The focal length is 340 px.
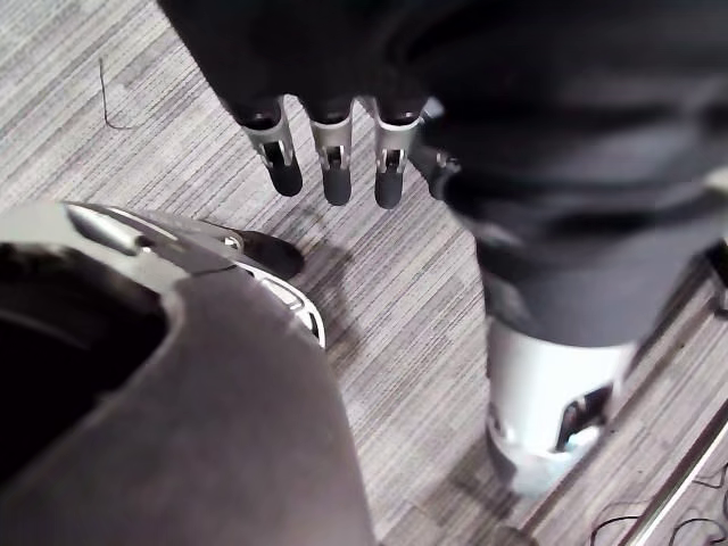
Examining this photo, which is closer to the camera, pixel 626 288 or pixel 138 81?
pixel 626 288

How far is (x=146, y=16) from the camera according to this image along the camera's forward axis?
1.596 feet

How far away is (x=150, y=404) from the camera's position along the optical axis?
0.083 meters

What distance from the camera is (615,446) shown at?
0.701 meters

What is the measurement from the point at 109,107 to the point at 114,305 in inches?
21.38

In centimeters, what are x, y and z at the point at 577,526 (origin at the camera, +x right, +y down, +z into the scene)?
(41.1, 49.4, 69.8)

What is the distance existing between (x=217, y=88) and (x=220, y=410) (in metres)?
0.087

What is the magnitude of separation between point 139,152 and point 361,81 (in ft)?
1.844

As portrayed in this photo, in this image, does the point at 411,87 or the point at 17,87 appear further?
the point at 17,87

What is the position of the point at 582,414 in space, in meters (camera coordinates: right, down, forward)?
(0.057, 0.036, 0.094)

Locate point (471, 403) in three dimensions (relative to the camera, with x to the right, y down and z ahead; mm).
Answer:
(178, 221, 632)

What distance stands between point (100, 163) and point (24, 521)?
589mm

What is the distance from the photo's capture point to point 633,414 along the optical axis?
70.2cm

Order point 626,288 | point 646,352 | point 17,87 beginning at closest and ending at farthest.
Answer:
point 626,288
point 17,87
point 646,352

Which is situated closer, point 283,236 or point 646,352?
point 283,236

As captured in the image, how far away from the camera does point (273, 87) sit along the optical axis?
8.7 centimetres

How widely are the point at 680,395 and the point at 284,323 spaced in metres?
0.921

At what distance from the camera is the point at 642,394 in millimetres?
703

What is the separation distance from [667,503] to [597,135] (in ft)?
2.474

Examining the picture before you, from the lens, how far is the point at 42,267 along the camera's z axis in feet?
0.379

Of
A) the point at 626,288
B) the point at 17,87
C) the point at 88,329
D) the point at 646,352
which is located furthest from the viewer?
the point at 646,352

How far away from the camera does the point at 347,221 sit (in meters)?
0.565

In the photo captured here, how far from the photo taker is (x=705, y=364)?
0.730 meters
